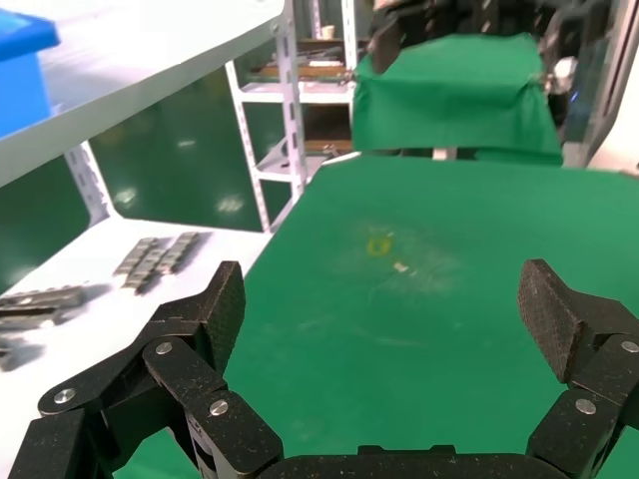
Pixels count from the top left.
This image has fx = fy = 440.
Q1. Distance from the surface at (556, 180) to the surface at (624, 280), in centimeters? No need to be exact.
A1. ~25 centimeters

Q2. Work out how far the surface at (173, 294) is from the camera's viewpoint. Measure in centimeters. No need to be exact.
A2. ~75 centimeters

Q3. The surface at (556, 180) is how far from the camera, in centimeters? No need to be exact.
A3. ~71 centimeters

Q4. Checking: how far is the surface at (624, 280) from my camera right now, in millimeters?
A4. ~515 millimeters

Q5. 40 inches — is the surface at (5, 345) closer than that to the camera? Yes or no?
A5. yes

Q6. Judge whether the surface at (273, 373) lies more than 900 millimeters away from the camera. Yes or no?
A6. no

